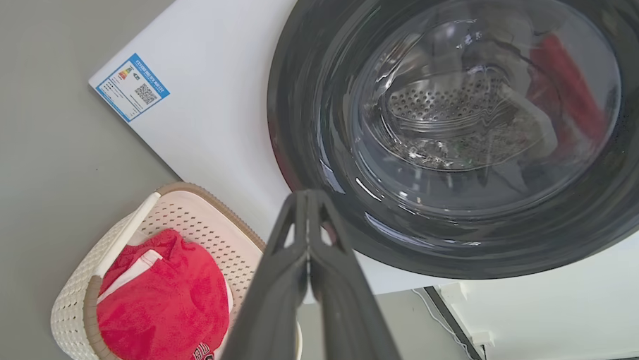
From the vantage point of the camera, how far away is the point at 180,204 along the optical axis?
45.5cm

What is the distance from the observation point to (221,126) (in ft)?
1.562

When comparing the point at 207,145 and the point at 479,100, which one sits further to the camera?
the point at 207,145

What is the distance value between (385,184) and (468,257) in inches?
6.04

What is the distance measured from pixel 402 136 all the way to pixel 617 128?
0.742 ft

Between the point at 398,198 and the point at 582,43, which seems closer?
the point at 582,43

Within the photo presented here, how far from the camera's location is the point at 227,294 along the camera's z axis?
0.528 meters

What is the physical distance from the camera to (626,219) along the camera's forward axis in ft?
1.270

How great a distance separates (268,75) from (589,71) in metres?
0.346

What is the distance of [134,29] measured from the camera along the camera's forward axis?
0.588m

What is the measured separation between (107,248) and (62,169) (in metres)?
0.187

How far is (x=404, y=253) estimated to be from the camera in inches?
19.86

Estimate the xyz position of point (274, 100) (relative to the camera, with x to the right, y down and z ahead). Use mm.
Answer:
(-53, -95, 400)

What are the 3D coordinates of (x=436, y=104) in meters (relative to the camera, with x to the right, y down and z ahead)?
(0.142, -0.092, 0.410)

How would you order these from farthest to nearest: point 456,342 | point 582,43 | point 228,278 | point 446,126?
1. point 456,342
2. point 228,278
3. point 446,126
4. point 582,43

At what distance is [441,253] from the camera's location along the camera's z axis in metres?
0.492

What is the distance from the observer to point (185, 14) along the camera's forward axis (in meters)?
0.384

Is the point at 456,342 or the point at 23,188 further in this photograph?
the point at 456,342

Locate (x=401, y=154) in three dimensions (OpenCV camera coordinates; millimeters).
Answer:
(110, -35, 459)

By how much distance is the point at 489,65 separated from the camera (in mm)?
366

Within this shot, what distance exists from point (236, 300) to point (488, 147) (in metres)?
0.443

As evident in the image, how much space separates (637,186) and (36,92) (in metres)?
0.743

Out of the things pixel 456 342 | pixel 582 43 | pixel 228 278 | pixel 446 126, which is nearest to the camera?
pixel 582 43
